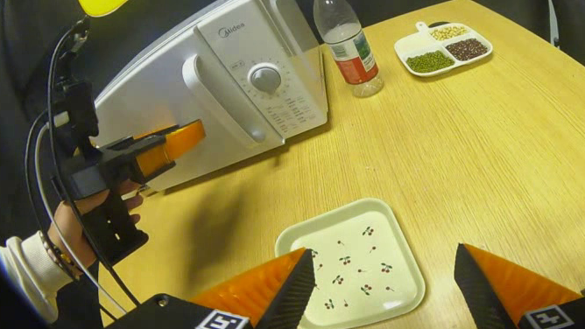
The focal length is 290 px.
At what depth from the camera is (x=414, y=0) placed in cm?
57.8

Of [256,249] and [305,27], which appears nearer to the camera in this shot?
[256,249]

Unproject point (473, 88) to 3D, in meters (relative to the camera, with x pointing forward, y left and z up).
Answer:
(0.317, -0.246, 0.119)

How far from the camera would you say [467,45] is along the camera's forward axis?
1.167ft

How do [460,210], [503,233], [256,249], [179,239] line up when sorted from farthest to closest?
[179,239]
[256,249]
[460,210]
[503,233]

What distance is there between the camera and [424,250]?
0.794 ft

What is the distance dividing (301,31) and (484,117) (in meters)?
0.34

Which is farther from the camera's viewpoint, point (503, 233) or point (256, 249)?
point (256, 249)

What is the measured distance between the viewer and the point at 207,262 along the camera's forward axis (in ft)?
1.30

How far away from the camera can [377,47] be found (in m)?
0.51

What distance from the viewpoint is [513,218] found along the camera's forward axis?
0.20m

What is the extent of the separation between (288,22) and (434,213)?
36.0cm

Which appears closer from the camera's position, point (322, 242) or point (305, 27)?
point (322, 242)

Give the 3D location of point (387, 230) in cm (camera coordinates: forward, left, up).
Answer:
(27.6, -9.5, -8.1)

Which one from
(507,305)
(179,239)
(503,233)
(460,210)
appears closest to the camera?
(507,305)

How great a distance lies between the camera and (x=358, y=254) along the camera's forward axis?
280 mm

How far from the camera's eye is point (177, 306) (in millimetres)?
87

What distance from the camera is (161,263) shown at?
462mm

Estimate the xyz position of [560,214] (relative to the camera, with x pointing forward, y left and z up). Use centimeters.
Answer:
(17.1, -24.1, -6.5)

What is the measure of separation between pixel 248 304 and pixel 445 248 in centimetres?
20.9

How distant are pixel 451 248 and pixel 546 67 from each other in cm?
33.1

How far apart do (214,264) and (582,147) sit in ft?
1.68

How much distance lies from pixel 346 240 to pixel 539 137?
25.9 centimetres
